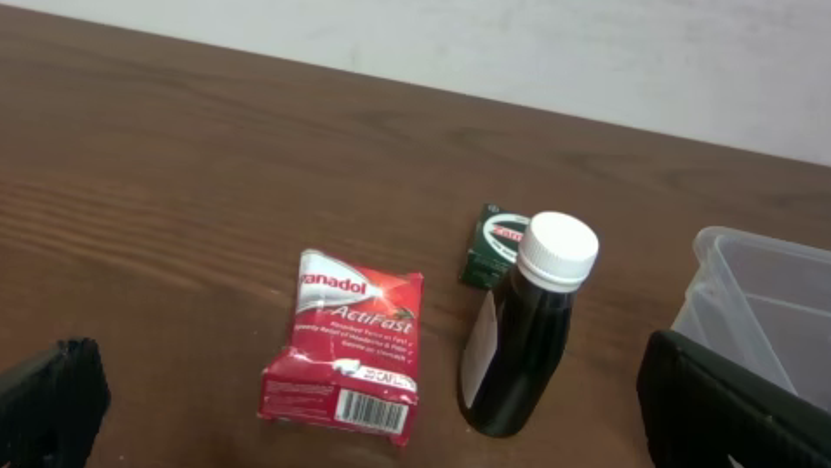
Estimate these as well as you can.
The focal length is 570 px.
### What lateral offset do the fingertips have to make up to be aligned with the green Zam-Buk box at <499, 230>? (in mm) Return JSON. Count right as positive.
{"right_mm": 92}

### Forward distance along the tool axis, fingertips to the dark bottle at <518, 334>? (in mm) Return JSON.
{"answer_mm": 113}

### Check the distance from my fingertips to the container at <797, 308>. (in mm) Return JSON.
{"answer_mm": 297}

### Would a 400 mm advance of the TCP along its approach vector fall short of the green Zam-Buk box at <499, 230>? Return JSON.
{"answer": false}

